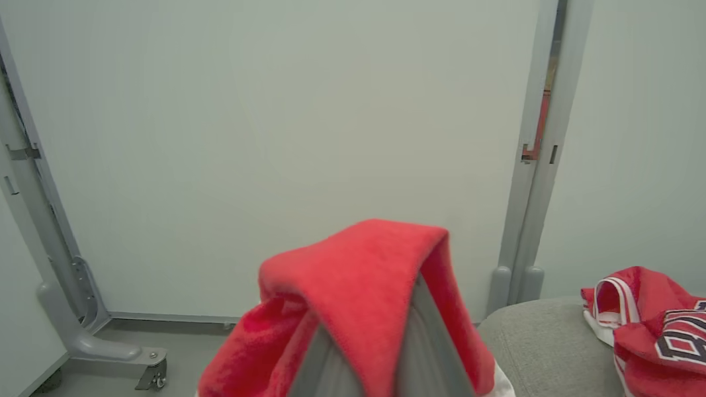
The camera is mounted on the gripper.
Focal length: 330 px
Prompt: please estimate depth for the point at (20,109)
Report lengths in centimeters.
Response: approx. 58.1 centimeters

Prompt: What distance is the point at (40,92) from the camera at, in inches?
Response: approx. 22.8 inches

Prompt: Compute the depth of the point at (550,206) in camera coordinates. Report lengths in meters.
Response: approx. 0.582 meters

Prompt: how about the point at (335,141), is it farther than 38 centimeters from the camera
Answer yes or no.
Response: yes

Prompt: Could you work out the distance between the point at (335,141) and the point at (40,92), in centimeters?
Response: approx. 53.1 centimeters

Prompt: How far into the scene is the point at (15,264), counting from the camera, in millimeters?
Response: approx. 550 millimeters

